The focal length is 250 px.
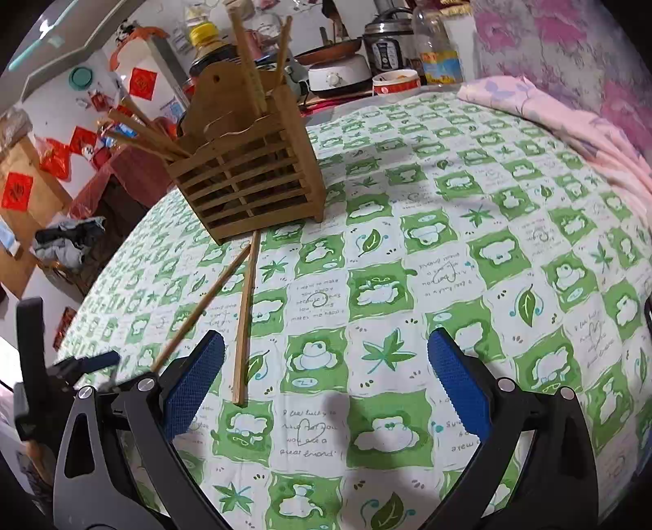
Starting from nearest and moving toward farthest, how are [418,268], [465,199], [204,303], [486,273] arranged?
[486,273]
[418,268]
[465,199]
[204,303]

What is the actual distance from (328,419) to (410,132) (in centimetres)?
38.1

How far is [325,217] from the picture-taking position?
25.2 cm

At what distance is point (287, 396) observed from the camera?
13.8cm

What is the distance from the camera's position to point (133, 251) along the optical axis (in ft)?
1.374

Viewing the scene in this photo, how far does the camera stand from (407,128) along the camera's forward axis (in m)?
0.350

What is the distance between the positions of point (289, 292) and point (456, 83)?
0.641m

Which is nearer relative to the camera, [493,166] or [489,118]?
[493,166]

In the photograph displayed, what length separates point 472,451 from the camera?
0.081 m

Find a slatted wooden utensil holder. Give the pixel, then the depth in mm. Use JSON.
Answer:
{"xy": [249, 179], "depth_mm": 233}

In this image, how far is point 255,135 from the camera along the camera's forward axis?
0.193m

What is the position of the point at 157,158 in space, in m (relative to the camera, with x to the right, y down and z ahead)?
(-1.344, -0.816, 1.533)

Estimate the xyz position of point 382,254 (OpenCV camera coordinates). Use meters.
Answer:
(0.043, -0.005, 0.190)

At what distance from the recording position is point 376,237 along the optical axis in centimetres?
20.5

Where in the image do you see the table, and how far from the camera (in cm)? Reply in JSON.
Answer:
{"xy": [469, 228], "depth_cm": 17.6}

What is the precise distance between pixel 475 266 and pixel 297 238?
0.163 m

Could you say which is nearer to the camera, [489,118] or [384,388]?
[384,388]

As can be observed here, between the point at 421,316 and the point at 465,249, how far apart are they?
6.5 cm

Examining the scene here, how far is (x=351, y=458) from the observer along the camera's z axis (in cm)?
10.1

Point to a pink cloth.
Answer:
(571,114)
